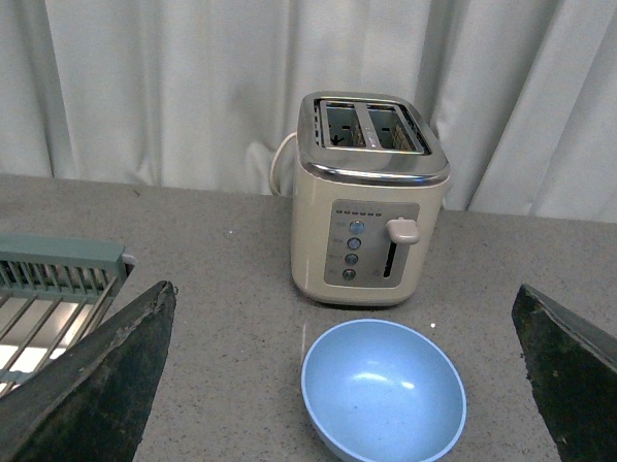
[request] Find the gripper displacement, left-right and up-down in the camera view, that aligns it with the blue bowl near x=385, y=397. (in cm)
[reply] 6.9 cm to the right and 27.0 cm down
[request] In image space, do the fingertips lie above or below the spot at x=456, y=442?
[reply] above
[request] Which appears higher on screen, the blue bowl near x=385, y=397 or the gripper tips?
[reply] the gripper tips
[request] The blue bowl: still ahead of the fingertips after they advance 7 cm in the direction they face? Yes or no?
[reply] yes
